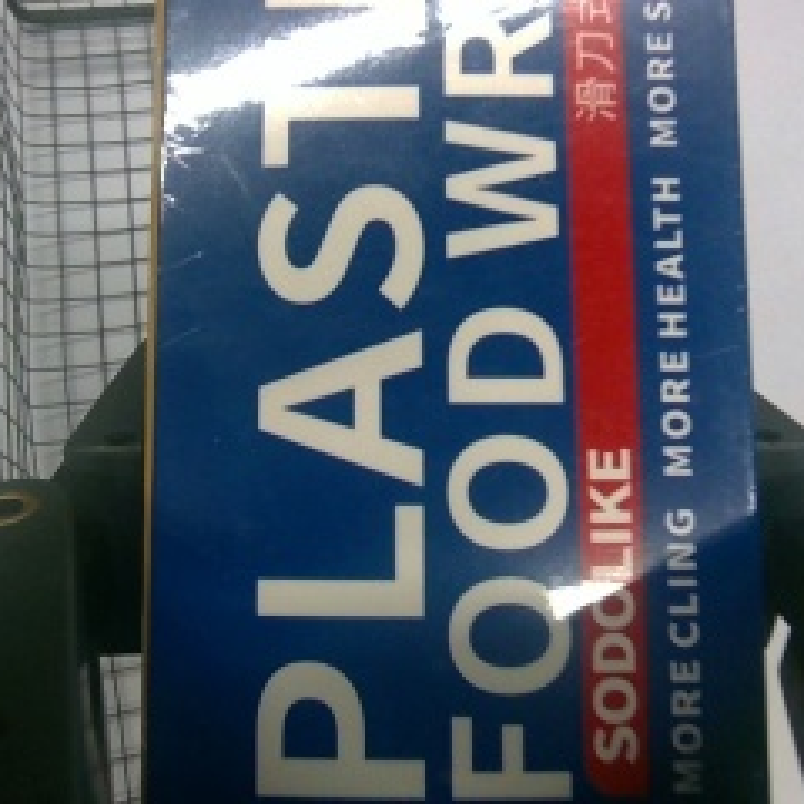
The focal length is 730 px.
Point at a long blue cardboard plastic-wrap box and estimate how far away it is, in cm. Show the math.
Position in the image: (453, 618)
Opposite edges: (152, 402), (748, 402)
Size in pixels = 748 − 152 = 596 px
Real size ≈ 6.0 cm
Distance = focal length × real size ÷ size in pixels = 730 × 6.0 ÷ 596 = 7.3 cm
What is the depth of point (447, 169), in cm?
7.6
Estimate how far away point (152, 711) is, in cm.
7.0
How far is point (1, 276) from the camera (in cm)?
26.2
